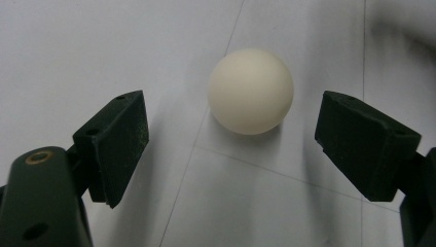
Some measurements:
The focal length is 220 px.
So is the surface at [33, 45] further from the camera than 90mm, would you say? Yes.
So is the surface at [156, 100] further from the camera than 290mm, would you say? No.
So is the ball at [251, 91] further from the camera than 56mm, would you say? Yes.
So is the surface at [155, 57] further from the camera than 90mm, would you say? Yes.
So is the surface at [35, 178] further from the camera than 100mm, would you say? No.
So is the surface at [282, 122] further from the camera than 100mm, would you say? Yes.
